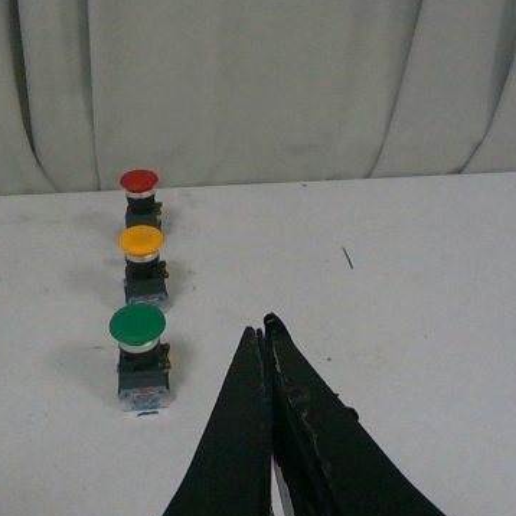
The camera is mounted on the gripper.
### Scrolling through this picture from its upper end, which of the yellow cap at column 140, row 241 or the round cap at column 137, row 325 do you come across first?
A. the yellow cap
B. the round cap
A

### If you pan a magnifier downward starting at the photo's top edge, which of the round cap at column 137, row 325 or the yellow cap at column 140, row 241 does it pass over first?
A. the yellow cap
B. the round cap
A

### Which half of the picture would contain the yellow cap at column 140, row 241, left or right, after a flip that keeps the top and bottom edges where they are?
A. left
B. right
B

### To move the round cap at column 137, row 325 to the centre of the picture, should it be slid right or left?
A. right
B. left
A

